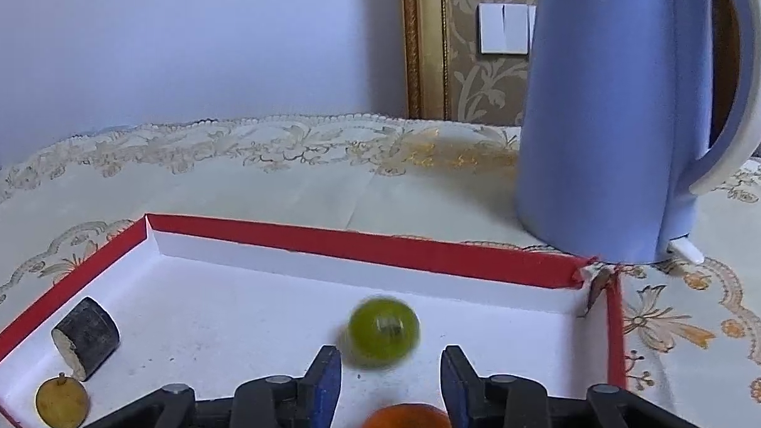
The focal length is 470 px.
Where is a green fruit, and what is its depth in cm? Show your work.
Location: (384, 332)
Edge pixels: (348, 342), (418, 318)
Size in the image = sqrt((418 - 348)^2 + (342 - 318)^2) = 74 px
True size: about 3.5 cm
Depth = focal length * true size / size in the image = 470 * 3.5 / 74 = 22.2 cm
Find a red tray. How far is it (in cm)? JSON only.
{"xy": [334, 248], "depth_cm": 28.4}
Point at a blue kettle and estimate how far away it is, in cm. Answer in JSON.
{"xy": [642, 91], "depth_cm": 24.3}
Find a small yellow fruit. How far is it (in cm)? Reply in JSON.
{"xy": [61, 401], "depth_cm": 18.2}
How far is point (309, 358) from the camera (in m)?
0.237
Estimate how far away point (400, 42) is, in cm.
85.6
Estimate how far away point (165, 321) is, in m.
0.266
